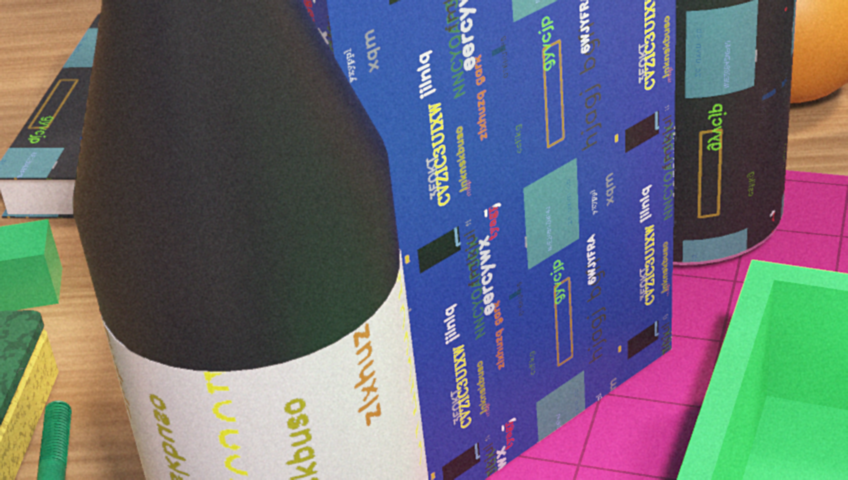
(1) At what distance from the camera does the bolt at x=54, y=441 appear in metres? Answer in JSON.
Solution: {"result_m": 0.416}
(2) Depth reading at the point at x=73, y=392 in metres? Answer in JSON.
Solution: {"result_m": 0.447}
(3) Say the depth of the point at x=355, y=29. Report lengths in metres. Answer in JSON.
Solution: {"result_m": 0.304}
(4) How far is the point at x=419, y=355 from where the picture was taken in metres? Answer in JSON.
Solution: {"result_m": 0.360}
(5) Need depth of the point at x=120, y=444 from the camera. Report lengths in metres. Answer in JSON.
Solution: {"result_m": 0.426}
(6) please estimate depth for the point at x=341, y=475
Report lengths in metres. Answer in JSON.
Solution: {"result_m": 0.290}
